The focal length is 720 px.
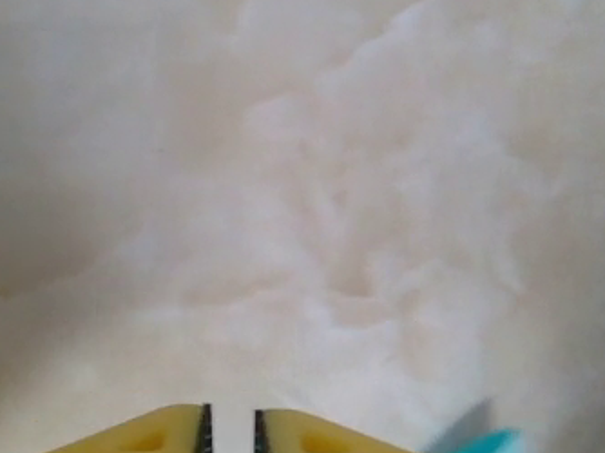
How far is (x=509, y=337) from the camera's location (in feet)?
0.676

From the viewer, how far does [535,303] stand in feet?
0.707

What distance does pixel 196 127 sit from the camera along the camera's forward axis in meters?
0.118

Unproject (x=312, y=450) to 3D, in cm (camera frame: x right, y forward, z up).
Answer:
(0.1, 8.1, -2.5)

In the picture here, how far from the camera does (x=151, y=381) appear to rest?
0.116m

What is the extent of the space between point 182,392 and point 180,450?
0.045m

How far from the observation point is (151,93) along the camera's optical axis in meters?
0.111

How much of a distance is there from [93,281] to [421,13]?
0.322 ft

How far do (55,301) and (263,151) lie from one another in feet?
0.155

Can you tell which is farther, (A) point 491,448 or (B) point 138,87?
(A) point 491,448

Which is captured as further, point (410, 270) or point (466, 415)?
point (466, 415)

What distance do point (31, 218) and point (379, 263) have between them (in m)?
0.082

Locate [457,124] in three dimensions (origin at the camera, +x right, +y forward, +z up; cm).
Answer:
(3.7, 17.7, 2.5)

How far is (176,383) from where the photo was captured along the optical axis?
120 mm

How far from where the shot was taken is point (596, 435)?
0.257m

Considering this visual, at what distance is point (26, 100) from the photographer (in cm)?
9.5

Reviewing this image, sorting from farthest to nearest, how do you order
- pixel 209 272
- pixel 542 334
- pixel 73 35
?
pixel 542 334 > pixel 209 272 > pixel 73 35

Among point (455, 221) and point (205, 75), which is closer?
point (205, 75)

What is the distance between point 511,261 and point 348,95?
0.082 meters

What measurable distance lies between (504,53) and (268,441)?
0.140 metres

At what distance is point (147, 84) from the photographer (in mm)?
110

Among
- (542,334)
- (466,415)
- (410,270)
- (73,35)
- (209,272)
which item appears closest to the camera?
(73,35)

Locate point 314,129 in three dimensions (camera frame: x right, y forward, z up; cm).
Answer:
(0.2, 13.9, 1.9)
